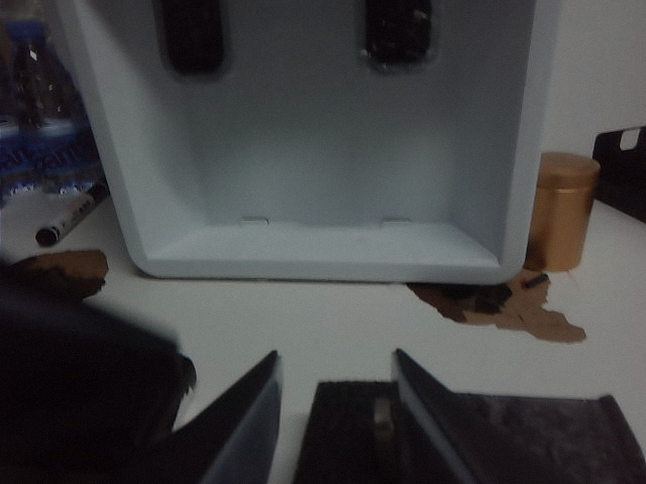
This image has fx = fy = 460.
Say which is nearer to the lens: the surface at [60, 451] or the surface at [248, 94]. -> The surface at [60, 451], I think.
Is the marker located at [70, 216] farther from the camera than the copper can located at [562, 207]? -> yes
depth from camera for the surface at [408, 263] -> Somewhere near 28.1 cm.
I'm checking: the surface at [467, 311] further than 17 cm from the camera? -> yes
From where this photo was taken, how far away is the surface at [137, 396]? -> About 9.8 cm.
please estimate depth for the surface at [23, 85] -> I'd say 45.0 cm.
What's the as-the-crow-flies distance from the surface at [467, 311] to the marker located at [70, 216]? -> Looks like 35.1 cm.
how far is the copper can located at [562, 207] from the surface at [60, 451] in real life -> It's about 26.7 cm.
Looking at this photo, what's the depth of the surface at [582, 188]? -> The camera is 26.4 cm from the surface at [582, 188].
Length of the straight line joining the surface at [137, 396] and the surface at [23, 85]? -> About 47.5 cm.
